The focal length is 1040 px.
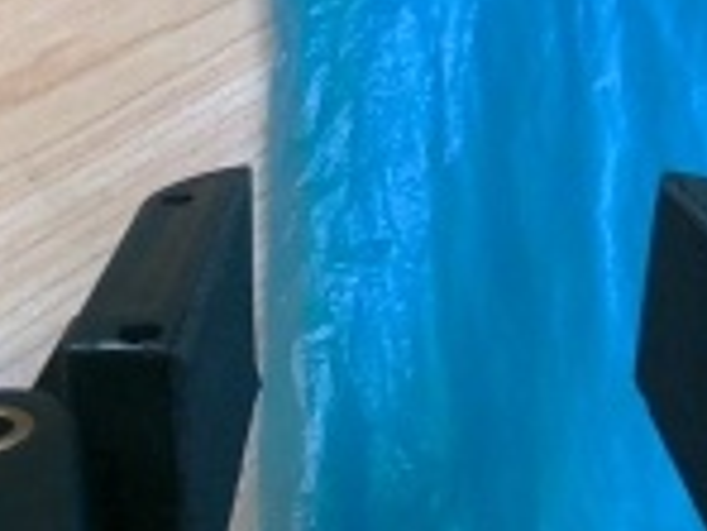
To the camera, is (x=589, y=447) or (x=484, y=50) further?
(x=484, y=50)

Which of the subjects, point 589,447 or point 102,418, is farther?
point 589,447

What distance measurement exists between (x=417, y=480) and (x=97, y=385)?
0.086 meters

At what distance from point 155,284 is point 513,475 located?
0.087 meters

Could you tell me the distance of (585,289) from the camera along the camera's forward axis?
6.73 inches

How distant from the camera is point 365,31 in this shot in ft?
0.624

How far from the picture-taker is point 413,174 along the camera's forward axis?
0.582 feet

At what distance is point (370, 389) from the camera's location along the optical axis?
0.159 metres

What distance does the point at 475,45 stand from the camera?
0.629ft

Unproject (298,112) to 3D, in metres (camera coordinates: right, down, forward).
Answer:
(-0.010, -0.027, 0.181)

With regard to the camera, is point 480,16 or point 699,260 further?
point 480,16

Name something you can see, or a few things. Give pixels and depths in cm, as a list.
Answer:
- bag (537,251): 17.4 cm

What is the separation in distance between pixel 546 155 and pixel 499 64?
21mm

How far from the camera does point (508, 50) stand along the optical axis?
0.631ft

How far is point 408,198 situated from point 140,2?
0.063 m

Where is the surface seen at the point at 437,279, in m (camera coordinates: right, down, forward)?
(0.014, 0.002, 0.169)

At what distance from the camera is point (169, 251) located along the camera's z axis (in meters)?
0.089

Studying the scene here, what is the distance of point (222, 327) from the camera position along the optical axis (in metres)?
0.089
